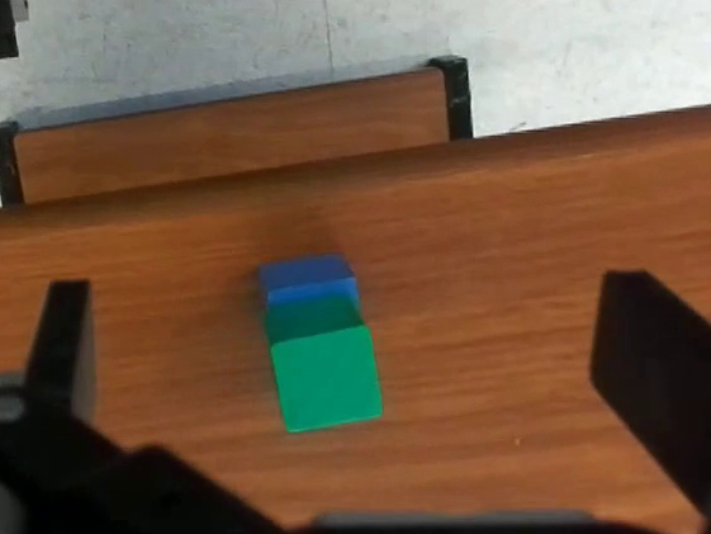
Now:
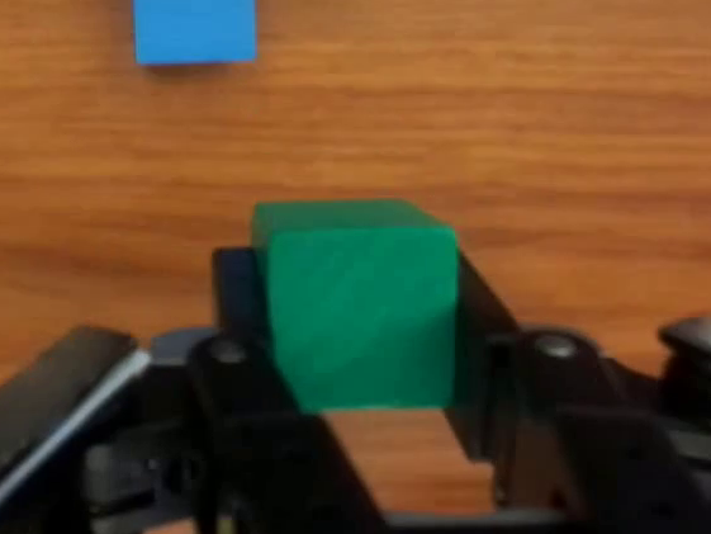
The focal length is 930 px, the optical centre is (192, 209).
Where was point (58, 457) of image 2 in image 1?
on the gripper
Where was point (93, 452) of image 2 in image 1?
on the gripper
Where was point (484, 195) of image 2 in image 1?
[536, 402]
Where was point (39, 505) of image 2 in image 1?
on the gripper
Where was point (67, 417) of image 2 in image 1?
on the gripper
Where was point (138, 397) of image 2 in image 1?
on the gripper
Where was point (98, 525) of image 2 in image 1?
on the gripper
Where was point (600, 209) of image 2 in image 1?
hidden
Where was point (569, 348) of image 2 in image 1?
on the gripper
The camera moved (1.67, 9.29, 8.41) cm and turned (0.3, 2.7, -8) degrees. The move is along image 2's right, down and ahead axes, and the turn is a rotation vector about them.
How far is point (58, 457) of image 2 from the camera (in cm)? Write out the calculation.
Match in image 1: it moves with the camera, so can't triangulate
Estimated depth ~ 10.8 cm
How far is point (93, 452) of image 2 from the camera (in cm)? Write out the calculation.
Match in image 1: it moves with the camera, so can't triangulate
Estimated depth ~ 11.3 cm
